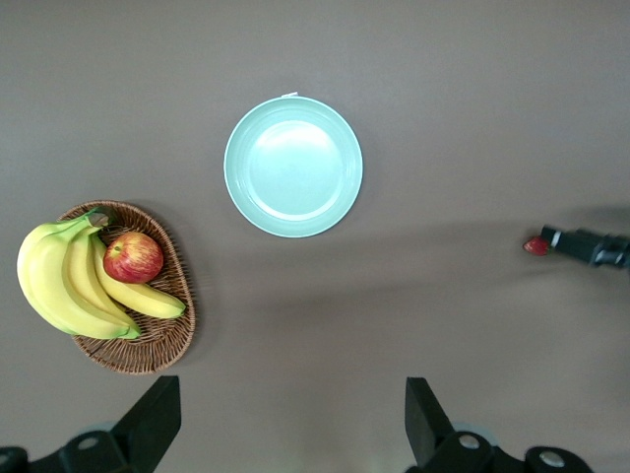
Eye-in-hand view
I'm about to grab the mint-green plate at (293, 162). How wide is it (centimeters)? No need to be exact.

20 centimeters.

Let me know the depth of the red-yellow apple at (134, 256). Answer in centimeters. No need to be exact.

53 centimeters.

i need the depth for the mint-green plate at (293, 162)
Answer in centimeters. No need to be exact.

56 centimeters.

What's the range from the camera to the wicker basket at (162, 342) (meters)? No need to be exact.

0.62 meters.

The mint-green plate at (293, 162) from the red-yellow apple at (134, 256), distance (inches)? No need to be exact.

10 inches.

